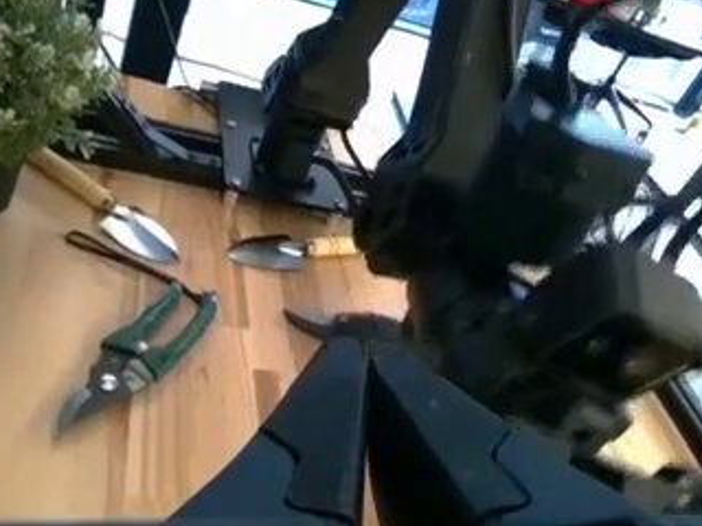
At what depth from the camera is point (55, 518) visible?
39.3 centimetres

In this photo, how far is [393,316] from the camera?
0.65 m

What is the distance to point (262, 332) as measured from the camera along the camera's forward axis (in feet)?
1.86

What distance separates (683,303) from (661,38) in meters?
2.57

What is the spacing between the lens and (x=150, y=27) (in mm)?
996

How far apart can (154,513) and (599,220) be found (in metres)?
0.30

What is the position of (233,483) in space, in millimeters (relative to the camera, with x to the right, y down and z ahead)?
(-11, 20, 63)

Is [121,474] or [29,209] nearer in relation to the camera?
[121,474]

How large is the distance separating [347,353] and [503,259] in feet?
0.73

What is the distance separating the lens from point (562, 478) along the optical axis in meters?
0.07

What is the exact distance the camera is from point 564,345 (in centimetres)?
25.5

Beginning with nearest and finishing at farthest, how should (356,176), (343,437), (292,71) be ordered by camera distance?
(343,437) → (292,71) → (356,176)

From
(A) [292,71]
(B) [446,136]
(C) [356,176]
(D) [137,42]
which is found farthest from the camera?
(D) [137,42]

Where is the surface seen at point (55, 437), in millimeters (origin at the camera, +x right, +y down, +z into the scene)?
(-182, 108, 429)

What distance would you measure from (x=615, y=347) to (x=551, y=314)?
0.03m

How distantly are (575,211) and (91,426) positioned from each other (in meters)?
0.32

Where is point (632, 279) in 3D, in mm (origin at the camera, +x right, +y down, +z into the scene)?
(96, 5, 249)

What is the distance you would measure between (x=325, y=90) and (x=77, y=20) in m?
0.23

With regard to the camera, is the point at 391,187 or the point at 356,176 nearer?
the point at 391,187

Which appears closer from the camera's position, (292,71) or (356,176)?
(292,71)

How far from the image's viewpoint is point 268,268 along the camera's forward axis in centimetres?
62.9

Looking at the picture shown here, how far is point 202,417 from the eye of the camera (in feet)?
1.58

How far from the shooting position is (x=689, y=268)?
308.3 cm
